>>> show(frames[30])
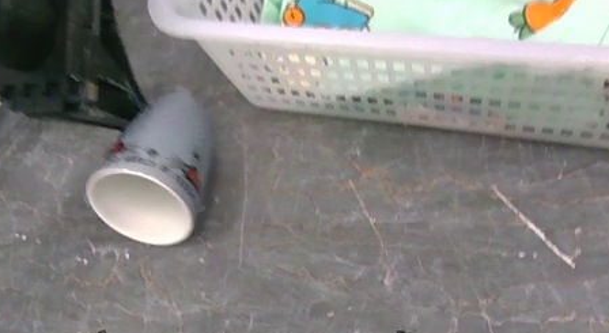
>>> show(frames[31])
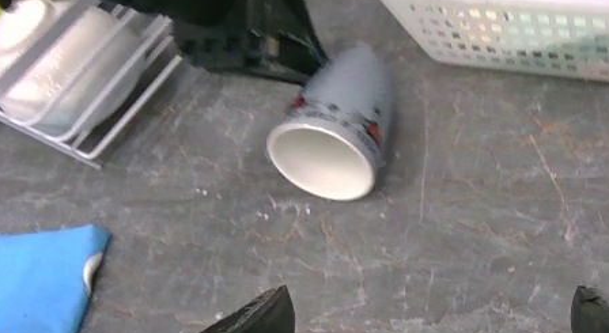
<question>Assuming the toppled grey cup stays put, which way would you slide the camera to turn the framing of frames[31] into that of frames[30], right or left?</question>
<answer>right</answer>
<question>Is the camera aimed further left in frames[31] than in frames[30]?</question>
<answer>yes</answer>
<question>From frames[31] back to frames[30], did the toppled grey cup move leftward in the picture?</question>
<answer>yes</answer>
